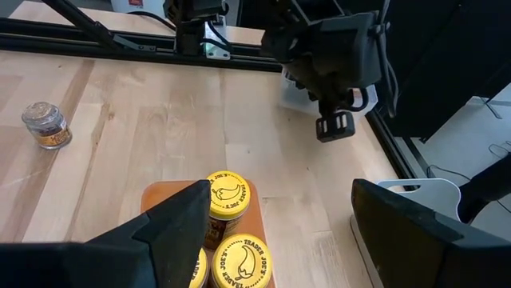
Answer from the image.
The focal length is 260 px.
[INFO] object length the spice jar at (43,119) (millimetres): 62
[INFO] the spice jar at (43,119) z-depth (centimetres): 32.5
